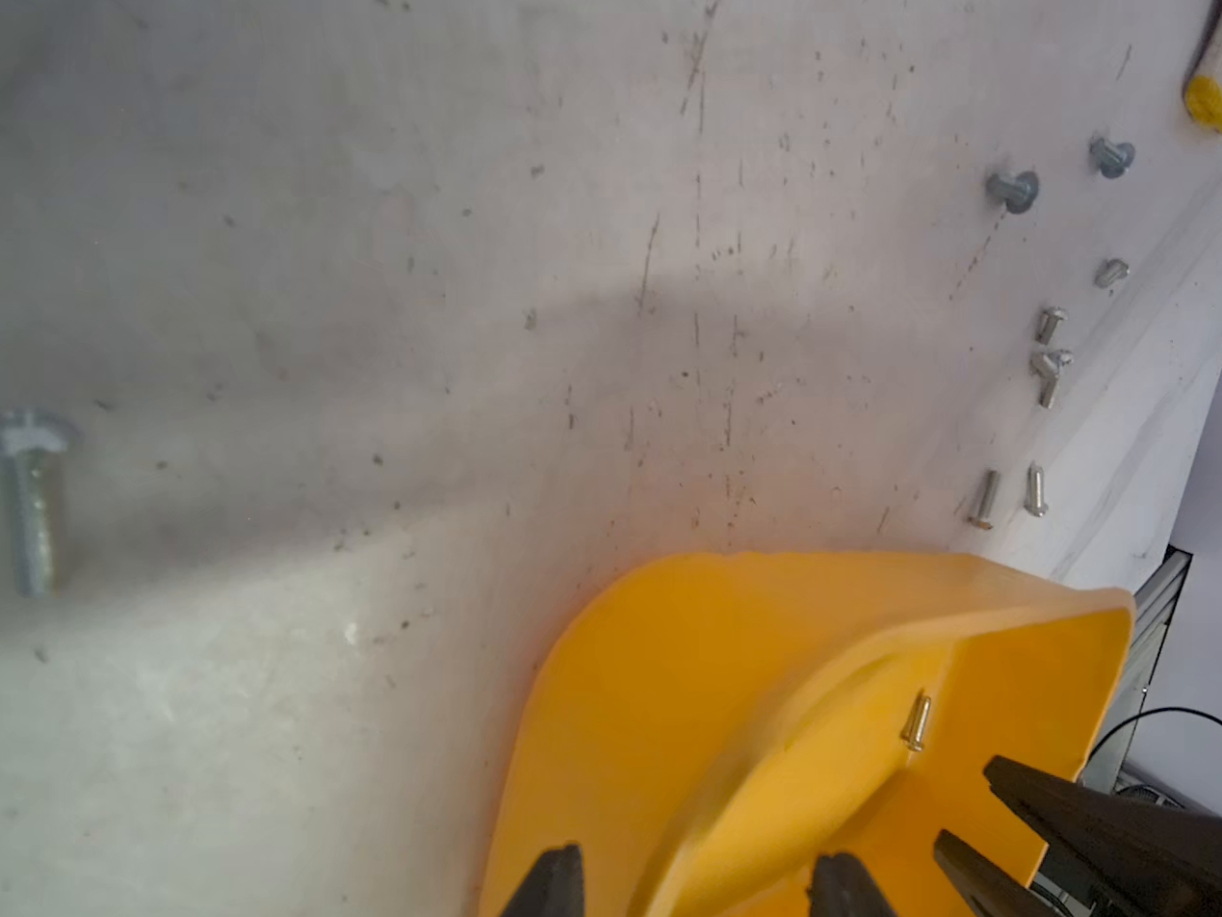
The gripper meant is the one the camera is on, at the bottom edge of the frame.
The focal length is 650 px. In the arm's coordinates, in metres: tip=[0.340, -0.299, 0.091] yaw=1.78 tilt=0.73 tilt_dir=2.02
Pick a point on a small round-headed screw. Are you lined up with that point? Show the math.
Small round-headed screw: at (25, 438)
Where the gripper would land if it went straight down: (682, 864)
Gap right in the picture: about -0.060 m
Gap up in the picture: about 0.062 m
Picture right, in the arm's axes = (cos(yaw), sin(yaw)) = (cos(1.78), sin(1.78)) = (-0.208, 0.978)
Picture up, in the arm's axes = (-sin(yaw), cos(yaw)) = (-0.978, -0.208)
Move = gap right * picture right + gap up * picture up = -0.060 * (-0.208, 0.978) + 0.062 * (-0.978, -0.208) = (-0.048, -0.072) m
Goal = tip + move = (0.340, -0.299) + (-0.048, -0.072) = (0.292, -0.371) m
Length of the move = sqrt((-0.048)^2 + (-0.072)^2) = 0.087 m
Lined up (within 0.02 m)? 0.087 >= 0.02, so no
